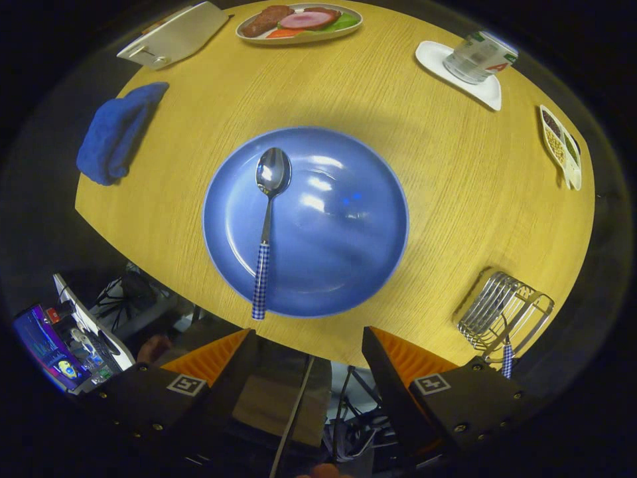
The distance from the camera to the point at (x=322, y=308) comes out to 21.7 centimetres.
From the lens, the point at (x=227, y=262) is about 21.7 centimetres away.
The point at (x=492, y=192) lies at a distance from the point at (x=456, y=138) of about 8.7 centimetres.
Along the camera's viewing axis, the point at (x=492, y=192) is 20.0 centimetres out.
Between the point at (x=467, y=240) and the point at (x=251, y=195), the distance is 25.4 centimetres.
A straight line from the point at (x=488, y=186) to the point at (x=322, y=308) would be 25.8 centimetres long.
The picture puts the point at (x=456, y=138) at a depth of 19.3 centimetres.
